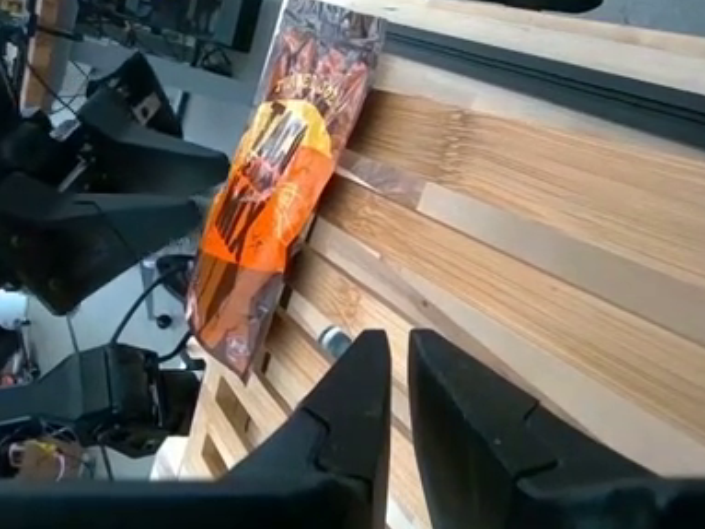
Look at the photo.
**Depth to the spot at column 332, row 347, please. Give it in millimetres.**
464 mm

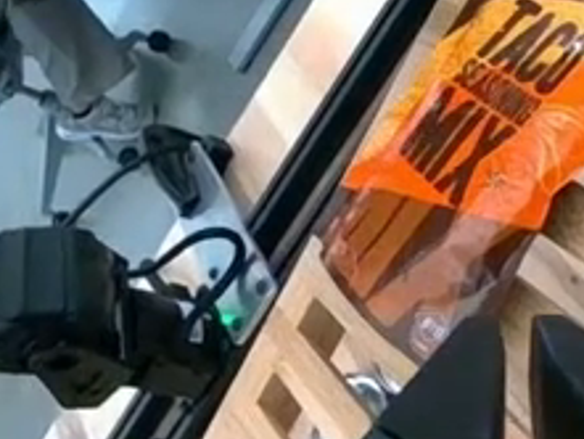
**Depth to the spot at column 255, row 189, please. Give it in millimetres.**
630 mm

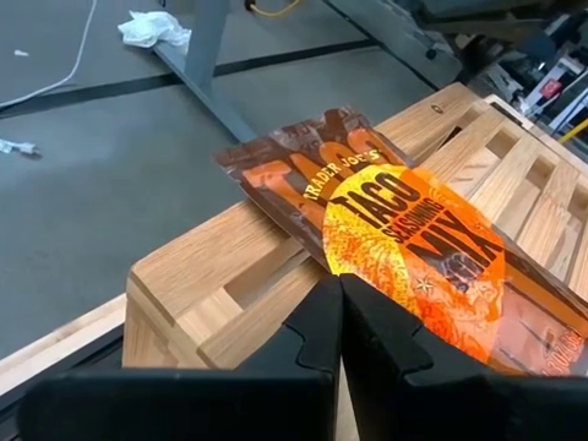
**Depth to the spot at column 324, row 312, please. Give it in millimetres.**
78 mm

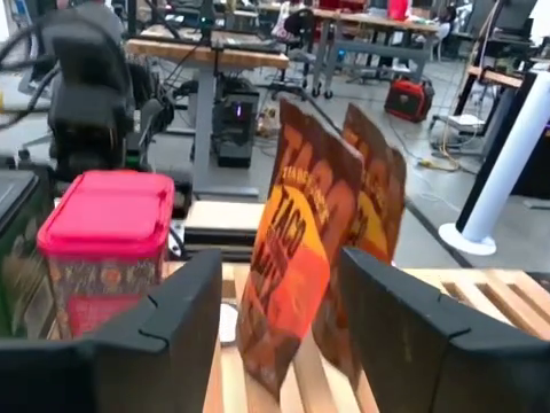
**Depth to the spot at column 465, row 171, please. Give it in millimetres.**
3192 mm

